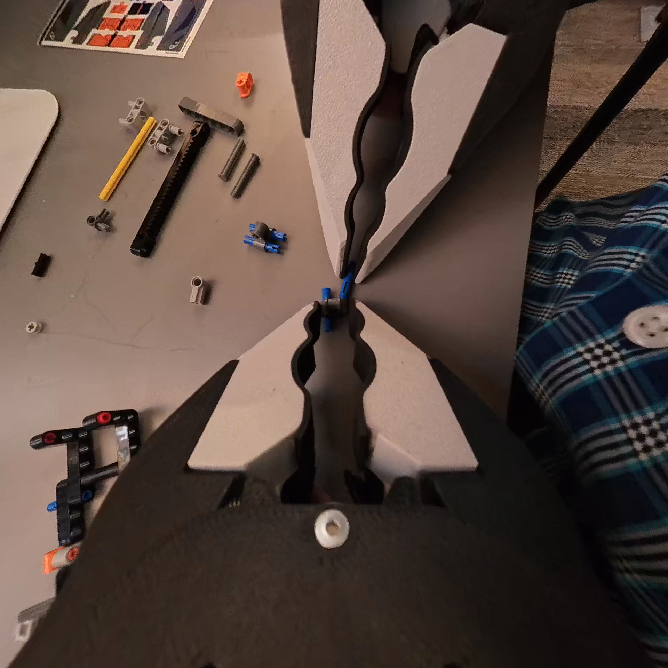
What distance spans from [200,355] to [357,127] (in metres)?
0.14

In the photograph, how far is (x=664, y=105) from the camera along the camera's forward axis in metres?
0.88

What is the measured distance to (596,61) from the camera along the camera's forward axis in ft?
3.12

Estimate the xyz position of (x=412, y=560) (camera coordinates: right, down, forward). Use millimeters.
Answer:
(13, 37, 45)

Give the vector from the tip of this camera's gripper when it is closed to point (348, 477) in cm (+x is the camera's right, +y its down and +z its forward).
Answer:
(0.7, 8.4, -1.7)

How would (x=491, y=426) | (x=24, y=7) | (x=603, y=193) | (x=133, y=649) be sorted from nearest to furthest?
1. (x=133, y=649)
2. (x=491, y=426)
3. (x=24, y=7)
4. (x=603, y=193)

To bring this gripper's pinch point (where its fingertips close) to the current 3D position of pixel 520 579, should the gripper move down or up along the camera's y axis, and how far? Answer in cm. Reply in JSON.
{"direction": "down", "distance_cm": 5.3}

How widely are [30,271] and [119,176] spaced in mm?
90

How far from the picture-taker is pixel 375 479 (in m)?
0.13

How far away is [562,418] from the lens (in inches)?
4.01

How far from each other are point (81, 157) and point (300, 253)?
197 mm

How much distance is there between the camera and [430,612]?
4.0 centimetres

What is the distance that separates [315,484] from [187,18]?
14.27 inches

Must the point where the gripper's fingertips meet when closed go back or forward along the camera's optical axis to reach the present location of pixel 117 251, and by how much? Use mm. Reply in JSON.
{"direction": "forward", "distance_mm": 36}

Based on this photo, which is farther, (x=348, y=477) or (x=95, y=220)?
(x=95, y=220)

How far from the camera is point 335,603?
4.1 centimetres

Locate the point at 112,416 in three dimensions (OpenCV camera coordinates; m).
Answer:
(-0.112, 0.042, 0.141)

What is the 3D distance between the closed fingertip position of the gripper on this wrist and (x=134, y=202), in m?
0.16

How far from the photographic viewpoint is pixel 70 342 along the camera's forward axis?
0.18 m

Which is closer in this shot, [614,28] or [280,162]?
[280,162]

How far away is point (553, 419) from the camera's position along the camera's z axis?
10.7 cm

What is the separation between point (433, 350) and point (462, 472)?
0.09m

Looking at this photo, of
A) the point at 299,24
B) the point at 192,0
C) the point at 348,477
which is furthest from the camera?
the point at 192,0

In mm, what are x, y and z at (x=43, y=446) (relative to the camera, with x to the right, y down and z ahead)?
(-144, 56, 139)

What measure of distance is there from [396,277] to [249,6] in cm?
25.8

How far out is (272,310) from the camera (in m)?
0.16

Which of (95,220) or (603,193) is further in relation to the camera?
(603,193)
